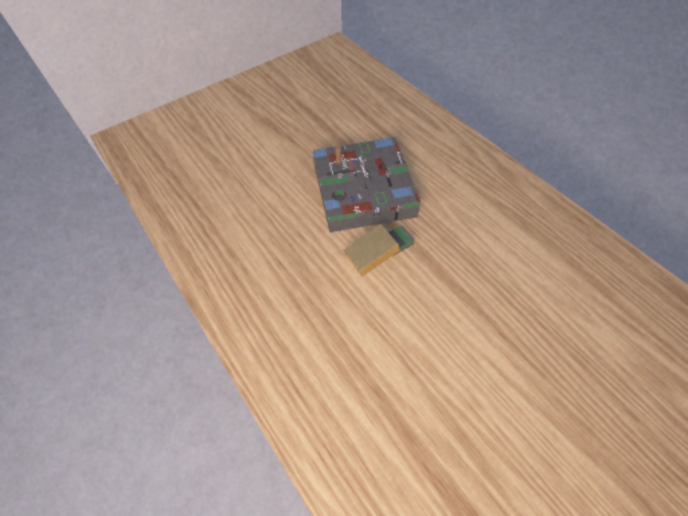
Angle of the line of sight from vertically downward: 33°
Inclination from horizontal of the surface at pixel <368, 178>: 0°
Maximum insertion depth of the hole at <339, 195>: 1.4 cm
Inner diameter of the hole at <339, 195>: 3.2 cm
